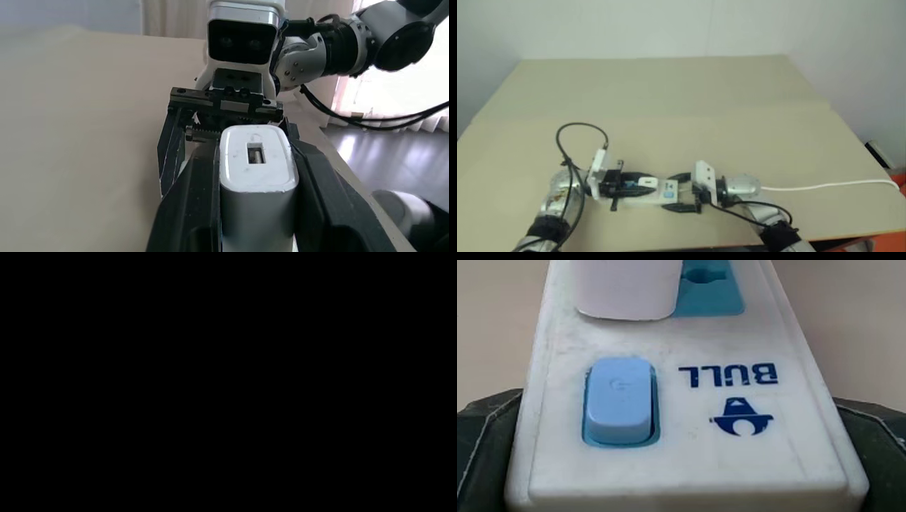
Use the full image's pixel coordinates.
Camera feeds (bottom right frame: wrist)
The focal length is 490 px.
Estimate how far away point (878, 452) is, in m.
0.07
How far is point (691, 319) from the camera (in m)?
0.10
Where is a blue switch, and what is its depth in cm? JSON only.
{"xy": [618, 398], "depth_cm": 8.0}
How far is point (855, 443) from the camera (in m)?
0.08
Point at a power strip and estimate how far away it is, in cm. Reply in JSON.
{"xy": [676, 436], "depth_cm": 7.9}
